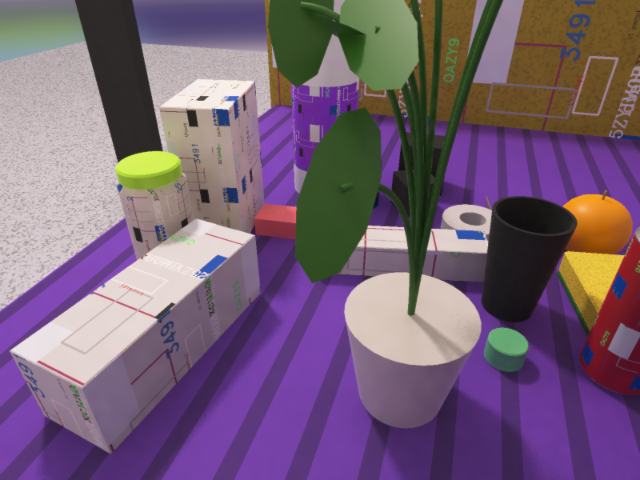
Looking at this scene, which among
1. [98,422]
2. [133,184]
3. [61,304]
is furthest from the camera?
[61,304]

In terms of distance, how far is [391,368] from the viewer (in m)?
0.288

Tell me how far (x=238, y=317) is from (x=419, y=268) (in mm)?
210

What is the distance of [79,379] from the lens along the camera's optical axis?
28.5 cm

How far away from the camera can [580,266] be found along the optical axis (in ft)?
1.478

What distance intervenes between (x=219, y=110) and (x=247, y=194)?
11.6 cm

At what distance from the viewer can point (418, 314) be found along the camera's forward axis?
317 mm

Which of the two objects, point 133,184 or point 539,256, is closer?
point 539,256

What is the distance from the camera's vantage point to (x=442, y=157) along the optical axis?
24.5cm

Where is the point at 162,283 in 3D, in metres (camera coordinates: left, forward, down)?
(0.127, 0.365, 0.035)

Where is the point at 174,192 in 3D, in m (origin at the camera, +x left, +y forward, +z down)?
(0.138, 0.427, -0.045)

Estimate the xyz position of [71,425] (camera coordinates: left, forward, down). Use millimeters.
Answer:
(179, 326, 133)

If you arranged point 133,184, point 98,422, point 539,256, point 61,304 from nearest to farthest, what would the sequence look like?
point 98,422, point 539,256, point 133,184, point 61,304

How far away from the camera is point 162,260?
0.392 m

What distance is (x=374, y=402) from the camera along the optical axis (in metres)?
0.328

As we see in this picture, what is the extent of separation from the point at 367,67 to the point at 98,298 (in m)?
0.269

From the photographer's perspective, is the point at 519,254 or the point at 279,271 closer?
the point at 519,254

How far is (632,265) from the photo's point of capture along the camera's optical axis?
1.042 ft

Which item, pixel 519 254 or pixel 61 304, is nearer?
pixel 519 254

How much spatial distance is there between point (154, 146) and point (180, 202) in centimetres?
167.2

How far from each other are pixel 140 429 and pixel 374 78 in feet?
0.973

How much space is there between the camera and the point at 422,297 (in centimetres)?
33.2

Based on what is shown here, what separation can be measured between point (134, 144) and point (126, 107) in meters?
0.162
